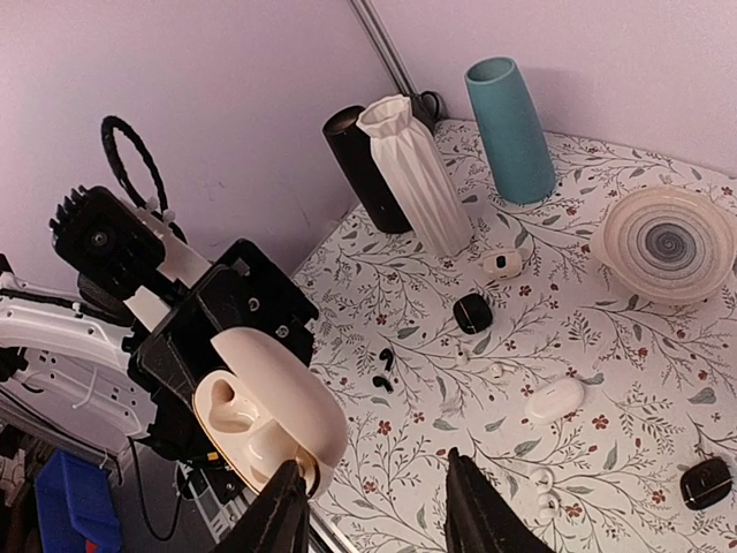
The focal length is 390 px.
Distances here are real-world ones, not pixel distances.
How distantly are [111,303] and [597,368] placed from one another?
0.468m

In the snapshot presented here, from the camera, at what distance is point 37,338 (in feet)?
0.861

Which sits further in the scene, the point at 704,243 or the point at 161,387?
the point at 704,243

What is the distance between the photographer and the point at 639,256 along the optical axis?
0.413 m

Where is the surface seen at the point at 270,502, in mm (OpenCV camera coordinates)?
(-21, 47, 70)

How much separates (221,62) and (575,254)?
0.626 metres

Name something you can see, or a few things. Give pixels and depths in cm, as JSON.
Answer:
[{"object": "teal vase", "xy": [509, 128], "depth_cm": 46.5}, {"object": "case", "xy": [278, 403], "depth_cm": 9.4}]

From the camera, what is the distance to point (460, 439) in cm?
40.8

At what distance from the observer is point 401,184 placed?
18.91 inches

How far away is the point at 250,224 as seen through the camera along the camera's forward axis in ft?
2.339

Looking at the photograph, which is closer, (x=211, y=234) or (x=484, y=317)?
(x=484, y=317)

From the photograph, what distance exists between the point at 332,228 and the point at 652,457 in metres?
0.710

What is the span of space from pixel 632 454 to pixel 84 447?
2.937 ft

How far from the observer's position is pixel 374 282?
0.616 metres

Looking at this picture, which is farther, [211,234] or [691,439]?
[211,234]

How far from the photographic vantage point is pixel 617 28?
387 millimetres

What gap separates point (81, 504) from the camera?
1.606ft

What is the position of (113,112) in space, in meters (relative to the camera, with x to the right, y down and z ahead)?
(-0.398, -0.251, 0.485)
